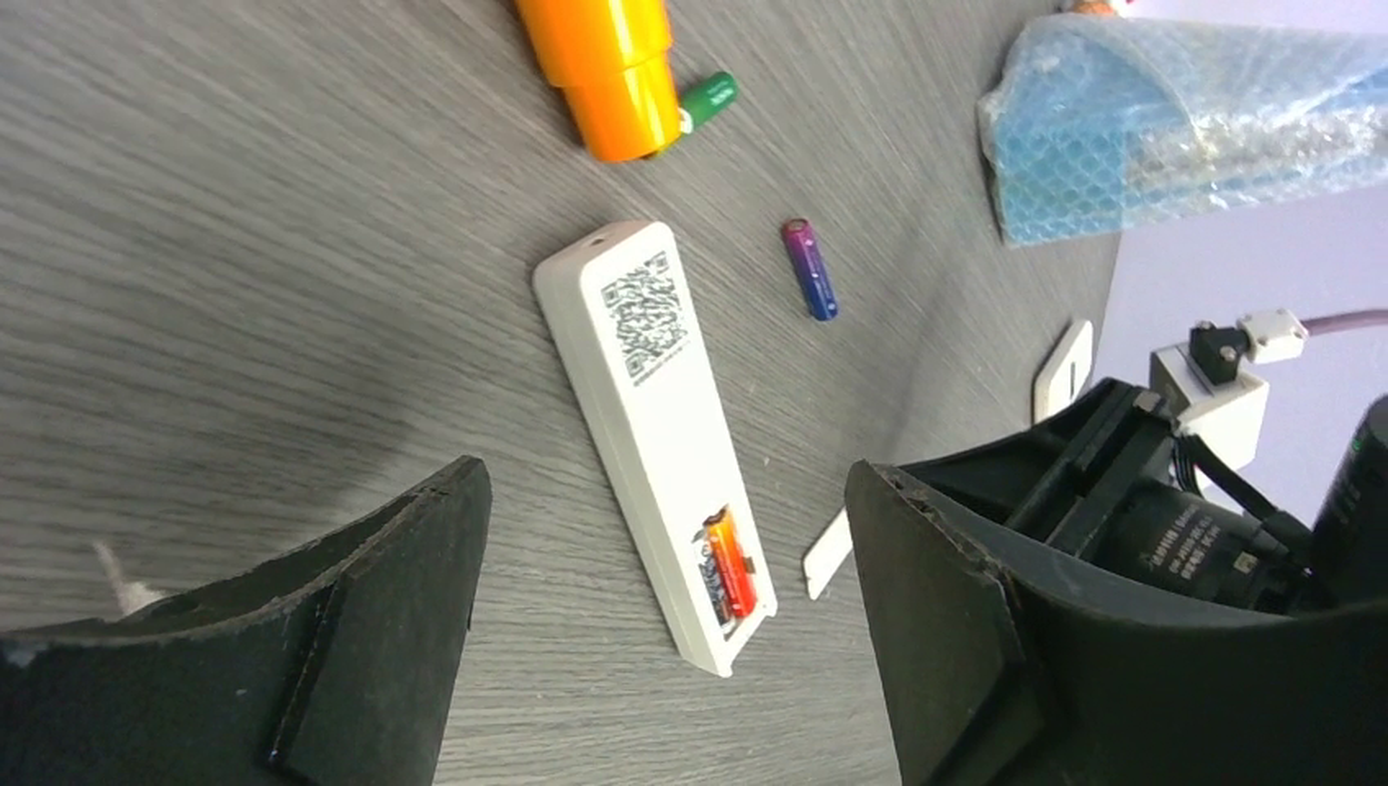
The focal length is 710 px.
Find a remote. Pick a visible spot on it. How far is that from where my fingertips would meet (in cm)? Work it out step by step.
Where the fingertips would meet: at (678, 482), depth ≈ 14.9 cm
Remote: at (637, 379), depth ≈ 18.3 cm
Forward = object depth - fingertip depth = 18.3 - 14.9 = 3.4 cm
Right of the fingertips ≈ -1.1 cm
Down from the fingertips ≈ -2.2 cm
Total distance = sqrt(forward^2 + right^2 + down^2) = sqrt(3.4^2 + (-1.1)^2 + (-2.2)^2) = 4.2 cm
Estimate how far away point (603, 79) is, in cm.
16.1
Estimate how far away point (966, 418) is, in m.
0.458
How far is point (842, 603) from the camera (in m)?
0.347
